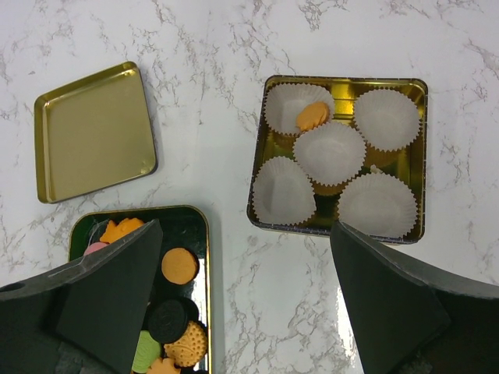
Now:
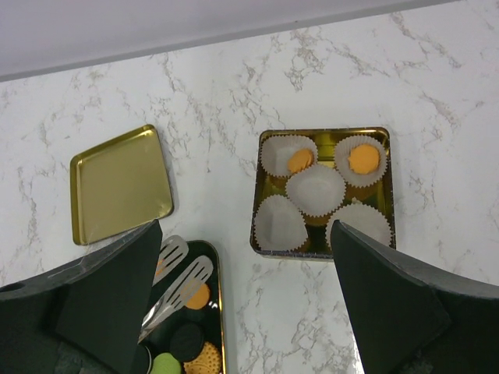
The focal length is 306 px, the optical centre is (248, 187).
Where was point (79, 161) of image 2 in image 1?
[46, 103]
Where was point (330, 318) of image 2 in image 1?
[333, 302]
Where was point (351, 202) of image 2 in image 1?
[370, 170]
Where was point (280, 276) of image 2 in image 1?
[279, 251]
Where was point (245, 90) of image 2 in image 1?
[249, 26]
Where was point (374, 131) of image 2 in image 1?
[408, 84]
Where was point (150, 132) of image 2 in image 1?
[132, 71]
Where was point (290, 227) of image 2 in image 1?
[295, 197]
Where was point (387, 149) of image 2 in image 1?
[420, 107]
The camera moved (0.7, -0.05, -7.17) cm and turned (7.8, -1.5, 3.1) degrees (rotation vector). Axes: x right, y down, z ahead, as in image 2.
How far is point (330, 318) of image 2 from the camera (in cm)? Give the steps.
In image 1: (333, 302)
Lens distortion: small
With the camera's turn undone = (333, 302) rotated by (-7.8, 1.5, -3.1) degrees = (355, 348)
Disparity in y = 348 - 318 = 30 px
Pixels from centre = 348 - 187 = 161 px
Depth = (focal length * move down - pixels from centre * move ahead) / disparity = (306 * (-0.05) - 161 * (-7.17)) / 30 = (-15.3 - (-1154.37)) / 30 = 1139.07 / 30 = 38.0 cm
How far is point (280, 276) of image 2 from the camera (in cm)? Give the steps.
In image 1: (279, 251)
Lens distortion: small
With the camera's turn undone = (279, 251) rotated by (-7.8, 1.5, -3.1) degrees = (293, 294)
Disparity in y = 294 - 276 = 18 px
Pixels from centre = 294 - 187 = 107 px
Depth = (focal length * move down - pixels from centre * move ahead) / disparity = (306 * (-0.05) - 107 * (-7.17)) / 18 = (-15.3 - (-767.19)) / 18 = 751.89 / 18 = 41.8 cm
